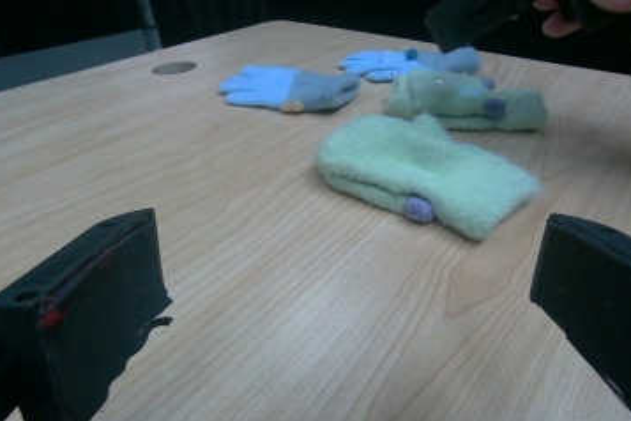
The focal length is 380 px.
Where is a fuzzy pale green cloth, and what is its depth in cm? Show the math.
Position in the image: (389, 160)
Edge pixels: (333, 132), (519, 207)
Size in pixels = sqrt((519 - 333)^2 + (207 - 132)^2) = 201 px
Real size: about 10.7 cm
Distance = focal length * real size / size in pixels = 380 * 10.7 / 201 = 20.2 cm
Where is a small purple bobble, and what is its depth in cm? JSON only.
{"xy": [419, 209], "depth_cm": 19.3}
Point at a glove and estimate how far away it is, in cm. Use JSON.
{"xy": [276, 87], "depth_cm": 33.9}
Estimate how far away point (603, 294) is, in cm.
7.0
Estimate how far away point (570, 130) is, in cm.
28.3
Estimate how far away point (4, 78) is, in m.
1.310
